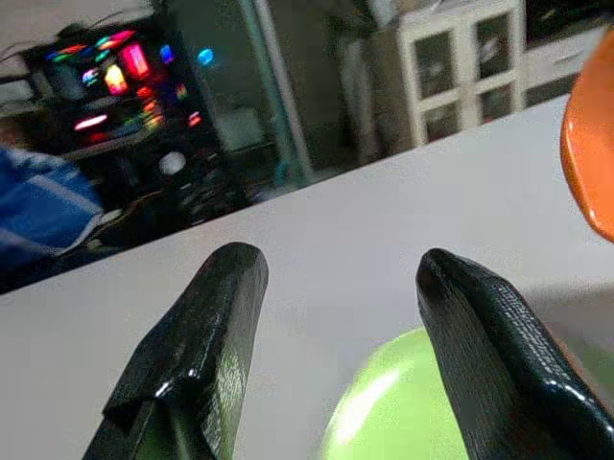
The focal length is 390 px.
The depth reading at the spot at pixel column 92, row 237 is 771 mm.
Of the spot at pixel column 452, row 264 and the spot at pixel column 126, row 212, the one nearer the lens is the spot at pixel column 452, row 264.
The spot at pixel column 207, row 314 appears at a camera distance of 68 mm.
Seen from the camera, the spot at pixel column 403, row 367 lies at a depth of 264 mm.
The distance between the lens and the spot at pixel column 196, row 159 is 960 mm.
